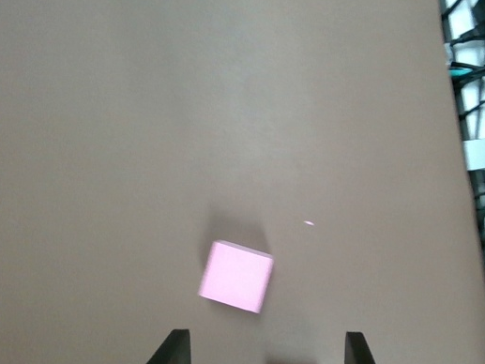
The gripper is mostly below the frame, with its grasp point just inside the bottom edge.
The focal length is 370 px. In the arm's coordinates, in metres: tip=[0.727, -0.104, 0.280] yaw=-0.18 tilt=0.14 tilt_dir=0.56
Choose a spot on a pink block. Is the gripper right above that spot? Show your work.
Pink block: pixel (237, 270)
Spot straight below the gripper: (259, 281)
Offset right in the picture: about -0.021 m
Offset up in the picture: about 0.011 m
Picture right, in the arm's axes = (cos(yaw), sin(yaw)) = (cos(-0.18), sin(-0.18)) = (0.984, -0.179)
Picture up, in the arm's axes = (-sin(yaw), cos(yaw)) = (0.179, 0.984)
Move = offset right * picture right + offset up * picture up = -0.021 * (0.984, -0.179) + 0.011 * (0.179, 0.984) = (-0.019, 0.015) m
Goal = tip + move = (0.727, -0.104) + (-0.019, 0.015) = (0.708, -0.089) m
Distance to move = sqrt((-0.019)^2 + 0.015^2) = 0.024 m
Lined up (within 0.02 m)? 0.024 >= 0.02, so no
